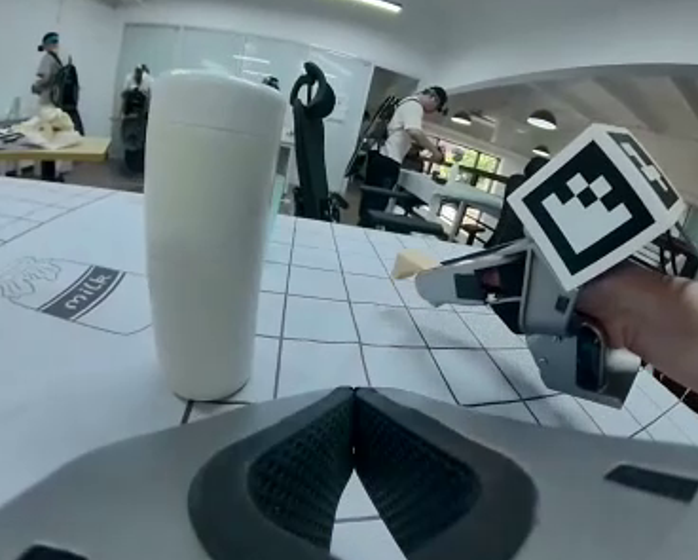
Question: Camera distance of point column 348, row 147 in m? Return JSON.
Answer: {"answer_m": 4.62}

Question: Point column 594, row 230 closer than point column 164, row 42? Return JSON.
Answer: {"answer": true}

Question: Is point column 543, row 14 farther from the camera than point column 315, row 12, or is it the other way around? Return JSON.
Answer: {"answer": "point column 315, row 12"}

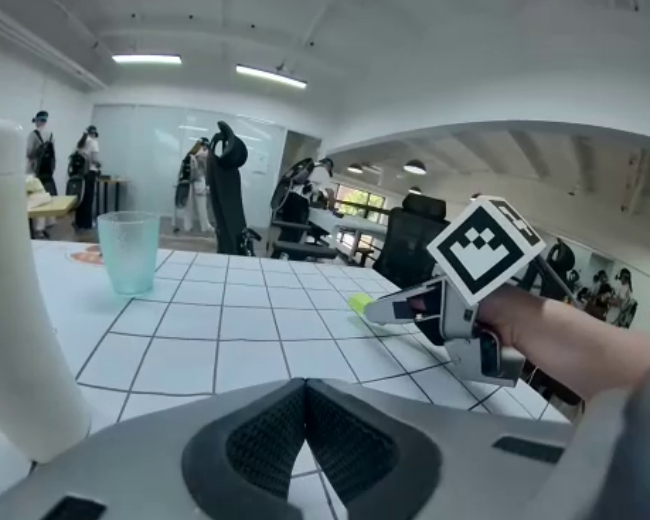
Question: Camera distance of point column 288, row 135 in m? Return JSON.
Answer: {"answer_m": 4.59}

Question: Point column 349, row 268 closer than point column 361, row 122? Return JSON.
Answer: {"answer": true}

Question: Is point column 244, row 264 farther from the camera than point column 145, row 108, or is it the other way around? Return JSON.
Answer: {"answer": "point column 145, row 108"}

